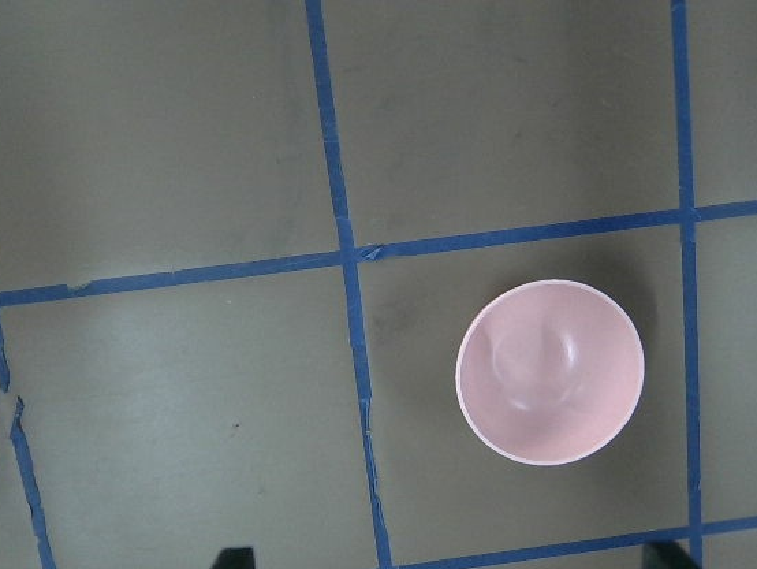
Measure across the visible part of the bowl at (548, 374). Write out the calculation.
Physical size ≈ 12.0 cm
Opposite edges: (550, 281), (550, 465)
Apparent size = 465 - 281 = 184 px
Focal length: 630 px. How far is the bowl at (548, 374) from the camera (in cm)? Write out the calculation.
Distance = focal length · physical size / apparent size = 630 · 12.0 / 184 = 41.1 cm
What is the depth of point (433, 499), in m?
0.465
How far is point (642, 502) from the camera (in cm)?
47.4
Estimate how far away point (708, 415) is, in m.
0.464
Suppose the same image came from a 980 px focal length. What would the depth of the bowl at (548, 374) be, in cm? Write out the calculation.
Distance = focal length · physical size / apparent size = 980 · 12.0 / 184 = 63.9 cm
